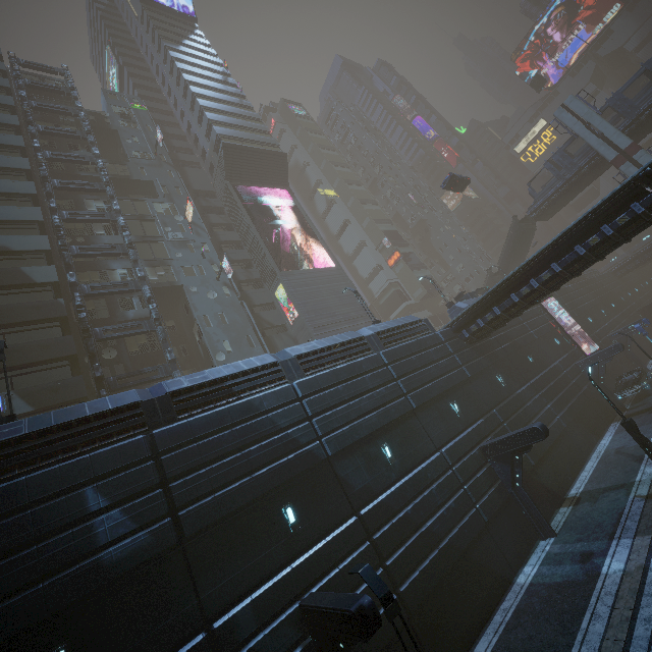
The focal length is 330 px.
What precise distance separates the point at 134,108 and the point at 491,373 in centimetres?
5251

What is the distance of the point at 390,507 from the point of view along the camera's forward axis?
1365 centimetres

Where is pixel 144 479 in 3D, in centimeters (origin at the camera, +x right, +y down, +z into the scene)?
(-584, 492, 1047)

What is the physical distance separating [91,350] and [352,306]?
2476cm

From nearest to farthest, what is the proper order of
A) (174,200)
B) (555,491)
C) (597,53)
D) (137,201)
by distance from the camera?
(555,491), (137,201), (174,200), (597,53)

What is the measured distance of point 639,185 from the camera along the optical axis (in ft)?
48.3

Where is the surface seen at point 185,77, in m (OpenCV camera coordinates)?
(-18.97, -33.60, 44.16)

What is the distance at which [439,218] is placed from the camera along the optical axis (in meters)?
71.3

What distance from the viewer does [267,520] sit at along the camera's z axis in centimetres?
1156

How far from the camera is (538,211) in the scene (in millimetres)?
38938

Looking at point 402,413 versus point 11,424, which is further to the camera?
point 402,413

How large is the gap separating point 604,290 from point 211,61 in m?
68.3

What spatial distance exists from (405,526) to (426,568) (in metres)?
1.59

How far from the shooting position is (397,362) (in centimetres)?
1900

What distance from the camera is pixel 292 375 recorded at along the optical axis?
15.7m

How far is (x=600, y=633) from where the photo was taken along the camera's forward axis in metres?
9.97

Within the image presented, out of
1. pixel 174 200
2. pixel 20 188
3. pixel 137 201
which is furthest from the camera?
pixel 174 200

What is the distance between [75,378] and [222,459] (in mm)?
13803

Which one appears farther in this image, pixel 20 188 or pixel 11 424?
pixel 20 188

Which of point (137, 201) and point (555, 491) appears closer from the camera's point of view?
point (555, 491)

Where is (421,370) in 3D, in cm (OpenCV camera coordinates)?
(568, 264, 1945)

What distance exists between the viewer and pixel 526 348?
27.0m

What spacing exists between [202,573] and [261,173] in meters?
43.1
